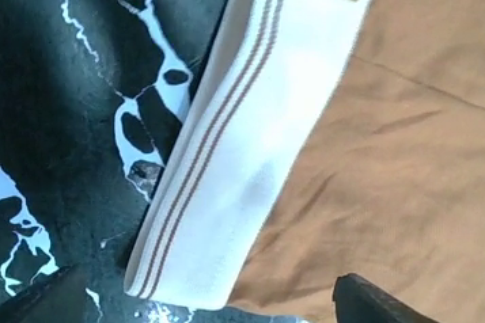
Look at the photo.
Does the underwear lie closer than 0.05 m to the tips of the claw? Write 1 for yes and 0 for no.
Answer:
0
